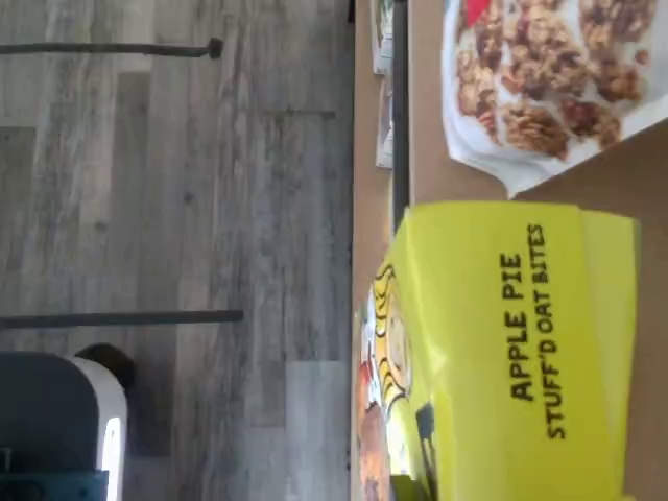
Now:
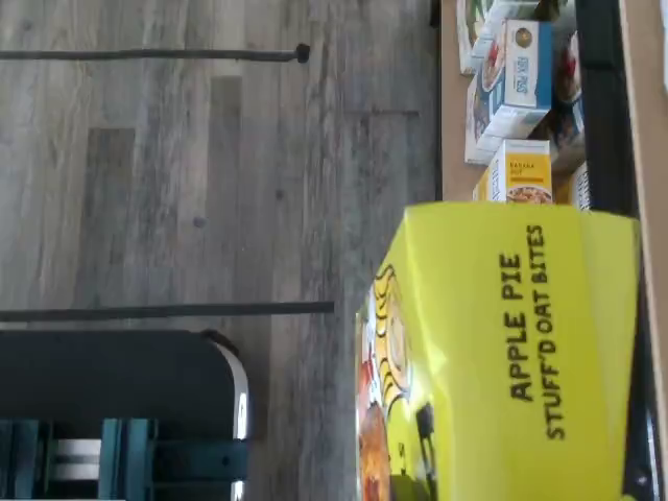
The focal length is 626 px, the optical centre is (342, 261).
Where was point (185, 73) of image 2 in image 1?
[90, 68]
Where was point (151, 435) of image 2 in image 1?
[2, 468]
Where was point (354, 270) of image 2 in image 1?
[265, 277]
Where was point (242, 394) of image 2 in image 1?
[113, 418]
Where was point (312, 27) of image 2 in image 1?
[226, 21]
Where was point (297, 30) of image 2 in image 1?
[210, 24]
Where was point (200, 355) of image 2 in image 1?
[62, 380]
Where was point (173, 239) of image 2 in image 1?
[74, 245]
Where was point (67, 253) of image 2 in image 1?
out of view
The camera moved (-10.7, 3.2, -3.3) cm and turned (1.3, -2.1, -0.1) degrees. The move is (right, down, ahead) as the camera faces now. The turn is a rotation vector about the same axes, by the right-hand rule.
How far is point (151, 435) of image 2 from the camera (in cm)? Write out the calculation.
In image 1: (2, 468)
Lens distortion: small
Without the rotation = (2, 468) rotated by (-1.3, 2.1, 0.1) degrees = (28, 479)
Disparity in x = 28 - 151 = -123 px
Pixels from centre = 28 - 342 = -314 px
Depth = (focal length * move right - pixels from centre * move ahead) / disparity = (626 * (-10.7) - (-314) * (-3.3)) / (-123) = (-6698.2 - 1036.2) / (-123) = -7734.4 / (-123) = 62.9 cm
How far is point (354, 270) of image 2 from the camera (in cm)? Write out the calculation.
In image 1: (265, 277)
Lens distortion: small
Without the rotation = (265, 277) rotated by (-1.3, 2.1, 0.1) degrees = (288, 291)
Disparity in x = 288 - 354 = -66 px
Pixels from centre = 288 - 342 = -54 px
Depth = (focal length * move right - pixels from centre * move ahead) / disparity = (626 * (-10.7) - (-54) * (-3.3)) / (-66) = (-6698.2 - 178.2) / (-66) = -6876.4 / (-66) = 104.2 cm
